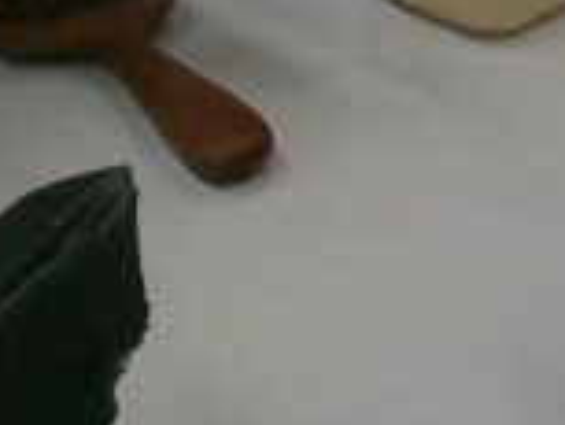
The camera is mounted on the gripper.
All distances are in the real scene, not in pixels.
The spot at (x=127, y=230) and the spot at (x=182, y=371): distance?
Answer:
125 millimeters
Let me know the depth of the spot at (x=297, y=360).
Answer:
208 millimeters
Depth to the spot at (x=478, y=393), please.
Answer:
195 millimeters
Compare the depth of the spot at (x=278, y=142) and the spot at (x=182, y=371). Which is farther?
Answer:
The spot at (x=278, y=142)
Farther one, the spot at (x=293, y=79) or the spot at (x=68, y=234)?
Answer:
The spot at (x=293, y=79)
